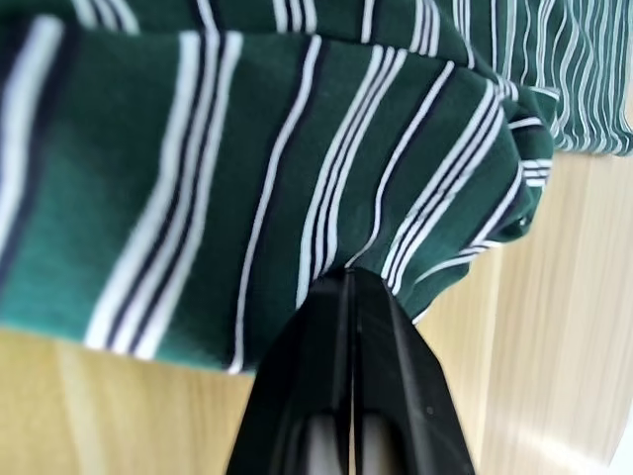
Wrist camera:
Q: The spot at pixel x=271, y=188 — depth, in cm? A rough figure will do. Format: JSON
A: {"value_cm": 8}
Q: Measure the straight-line distance from the spot at pixel x=271, y=188 to the spot at pixel x=226, y=82. (Unit: cm) A rough figure will do. Format: JSON
A: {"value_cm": 3}
Q: Tell me the distance between the spot at pixel x=48, y=253 and the spot at pixel x=136, y=421. (Unit: cm) A rough figure will do. Format: JSON
A: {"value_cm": 6}
Q: Give me the depth of the spot at pixel x=226, y=82. (Unit: cm) A rough figure will do. Format: JSON
A: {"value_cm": 7}
Q: Give an estimate of the distance between the spot at pixel x=586, y=67 and the spot at pixel x=67, y=418. (Unit: cm) A rough figure will do. Format: JSON
A: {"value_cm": 31}
